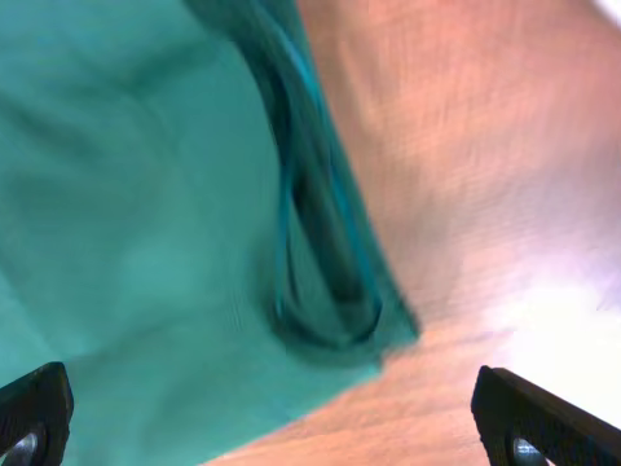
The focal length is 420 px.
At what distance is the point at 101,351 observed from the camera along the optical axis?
0.573ft

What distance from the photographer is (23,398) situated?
7.2 cm

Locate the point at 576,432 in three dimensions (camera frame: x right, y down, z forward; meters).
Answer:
(0.042, 0.031, 0.069)

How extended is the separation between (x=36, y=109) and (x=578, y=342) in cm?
22.3

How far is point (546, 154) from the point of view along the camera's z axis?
14.8cm

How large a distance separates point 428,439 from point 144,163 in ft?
0.520

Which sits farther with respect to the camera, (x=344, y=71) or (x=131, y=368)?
(x=131, y=368)

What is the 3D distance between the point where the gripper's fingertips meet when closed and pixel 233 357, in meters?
0.083

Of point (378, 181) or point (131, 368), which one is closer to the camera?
point (378, 181)

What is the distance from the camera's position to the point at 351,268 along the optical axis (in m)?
0.161

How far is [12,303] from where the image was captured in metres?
0.172

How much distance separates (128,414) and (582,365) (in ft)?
0.611

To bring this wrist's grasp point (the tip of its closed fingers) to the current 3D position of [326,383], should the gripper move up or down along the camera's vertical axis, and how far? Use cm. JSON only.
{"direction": "down", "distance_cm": 2.7}

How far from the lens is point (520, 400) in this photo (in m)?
0.082

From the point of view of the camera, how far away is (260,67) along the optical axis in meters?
0.145

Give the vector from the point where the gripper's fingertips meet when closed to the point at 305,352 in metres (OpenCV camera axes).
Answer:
(0.005, 0.014, 0.075)

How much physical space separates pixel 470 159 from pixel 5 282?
0.193 metres

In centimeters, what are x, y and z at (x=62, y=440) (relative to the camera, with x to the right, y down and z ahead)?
(-5.4, 4.5, 8.7)

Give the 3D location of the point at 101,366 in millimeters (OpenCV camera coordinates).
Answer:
(-91, 58, 176)

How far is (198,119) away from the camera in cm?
15.1

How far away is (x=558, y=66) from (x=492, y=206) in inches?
1.94

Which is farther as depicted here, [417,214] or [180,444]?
[180,444]

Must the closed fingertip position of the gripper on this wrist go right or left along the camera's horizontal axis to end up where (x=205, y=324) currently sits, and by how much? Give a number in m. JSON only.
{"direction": "left", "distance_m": 0.036}

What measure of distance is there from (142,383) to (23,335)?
5.7cm

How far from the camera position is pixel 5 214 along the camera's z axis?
0.163 m
